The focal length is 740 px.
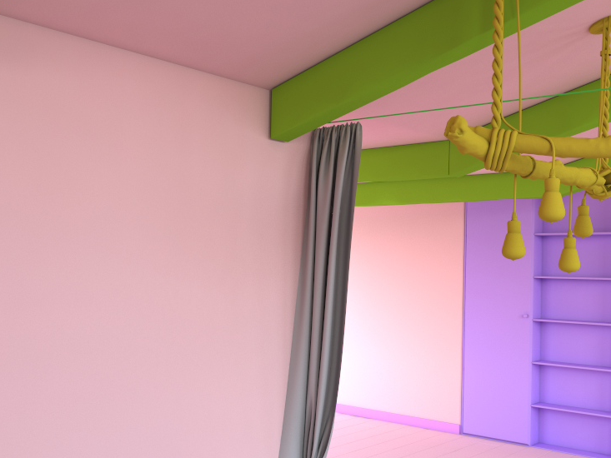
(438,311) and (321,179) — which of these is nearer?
(321,179)

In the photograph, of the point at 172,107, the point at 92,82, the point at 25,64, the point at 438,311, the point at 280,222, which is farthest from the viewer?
the point at 438,311

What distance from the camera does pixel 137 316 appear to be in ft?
11.3

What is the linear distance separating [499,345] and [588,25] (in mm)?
4876

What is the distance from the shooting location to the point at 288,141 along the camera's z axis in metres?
4.26

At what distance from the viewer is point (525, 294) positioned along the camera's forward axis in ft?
26.9

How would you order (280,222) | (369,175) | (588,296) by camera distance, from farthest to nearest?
(588,296), (369,175), (280,222)

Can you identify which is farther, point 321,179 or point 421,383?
point 421,383

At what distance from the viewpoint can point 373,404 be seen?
9.41m

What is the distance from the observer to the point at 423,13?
357 cm

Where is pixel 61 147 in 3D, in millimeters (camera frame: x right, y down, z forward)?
(-1049, -349, 3167)

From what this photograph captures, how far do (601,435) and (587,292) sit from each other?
1.53m

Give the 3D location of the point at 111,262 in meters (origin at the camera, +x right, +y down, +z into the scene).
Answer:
(-0.89, 0.15, 3.35)

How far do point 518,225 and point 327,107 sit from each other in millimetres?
1207

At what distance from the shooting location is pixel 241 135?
4015mm

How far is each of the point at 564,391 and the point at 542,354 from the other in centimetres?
47

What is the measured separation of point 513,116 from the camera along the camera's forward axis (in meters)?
5.42

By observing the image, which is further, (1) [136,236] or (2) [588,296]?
(2) [588,296]

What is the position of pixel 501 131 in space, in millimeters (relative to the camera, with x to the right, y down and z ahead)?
(794, -392, 3050)

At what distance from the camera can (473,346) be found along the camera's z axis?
855 centimetres

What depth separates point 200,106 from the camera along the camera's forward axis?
12.4 ft

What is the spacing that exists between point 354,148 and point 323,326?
1042 millimetres

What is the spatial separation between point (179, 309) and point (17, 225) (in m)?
0.95
